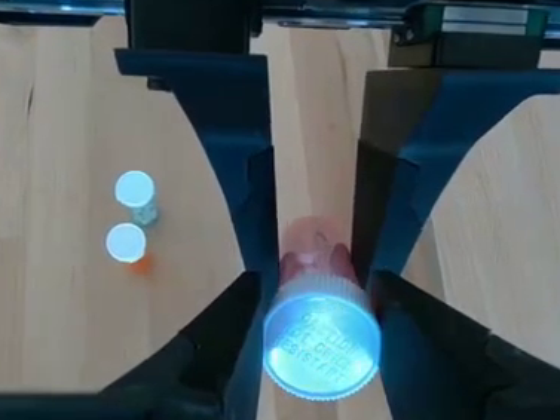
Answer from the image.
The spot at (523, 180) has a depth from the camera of 0.29 m.
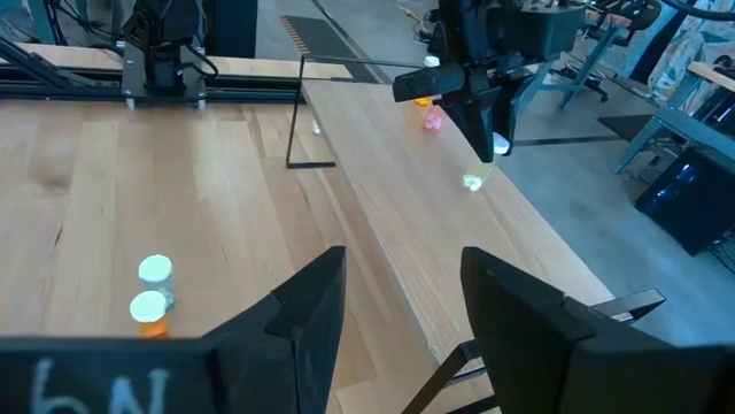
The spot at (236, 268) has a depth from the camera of 0.43 m.
